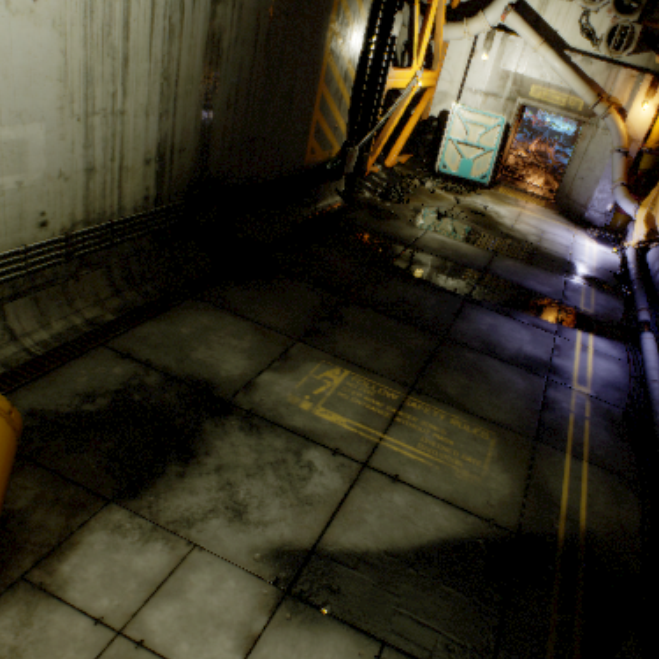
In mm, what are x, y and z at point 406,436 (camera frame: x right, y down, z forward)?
(819, 1096, 5722)

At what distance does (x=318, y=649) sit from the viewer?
372cm

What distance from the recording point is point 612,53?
13501 millimetres

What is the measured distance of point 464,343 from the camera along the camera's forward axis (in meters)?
7.69

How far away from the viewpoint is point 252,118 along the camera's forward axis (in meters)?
8.17

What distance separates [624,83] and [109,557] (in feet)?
51.5

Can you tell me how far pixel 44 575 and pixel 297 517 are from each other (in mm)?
1732

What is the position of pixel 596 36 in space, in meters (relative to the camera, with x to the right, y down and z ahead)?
(7.08, -7.76, 14.01)

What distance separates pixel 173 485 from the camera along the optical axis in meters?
4.68

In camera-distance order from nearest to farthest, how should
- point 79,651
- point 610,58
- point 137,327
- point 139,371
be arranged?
point 79,651
point 139,371
point 137,327
point 610,58

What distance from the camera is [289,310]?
24.7ft

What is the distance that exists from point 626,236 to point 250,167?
11.1m

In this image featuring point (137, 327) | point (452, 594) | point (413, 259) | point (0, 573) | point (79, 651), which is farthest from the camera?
point (413, 259)

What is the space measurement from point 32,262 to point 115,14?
8.04ft

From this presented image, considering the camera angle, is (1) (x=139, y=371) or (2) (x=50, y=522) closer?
(2) (x=50, y=522)

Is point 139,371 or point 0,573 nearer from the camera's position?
point 0,573

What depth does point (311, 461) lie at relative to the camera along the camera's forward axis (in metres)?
5.18

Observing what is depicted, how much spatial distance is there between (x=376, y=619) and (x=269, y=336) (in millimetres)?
3650

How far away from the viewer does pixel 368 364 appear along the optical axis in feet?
22.1

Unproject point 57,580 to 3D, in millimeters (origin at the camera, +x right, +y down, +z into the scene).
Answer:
(-1714, 1608, 3862)

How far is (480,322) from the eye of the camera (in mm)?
8359

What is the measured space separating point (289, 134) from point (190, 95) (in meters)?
2.71
